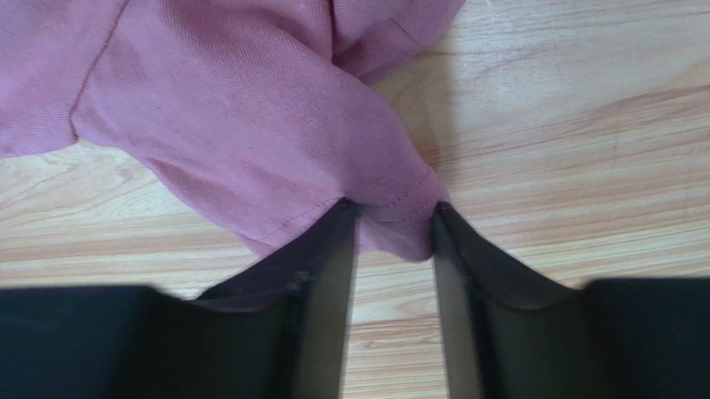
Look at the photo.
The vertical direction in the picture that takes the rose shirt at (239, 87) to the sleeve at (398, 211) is down.
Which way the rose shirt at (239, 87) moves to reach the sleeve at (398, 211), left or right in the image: right.
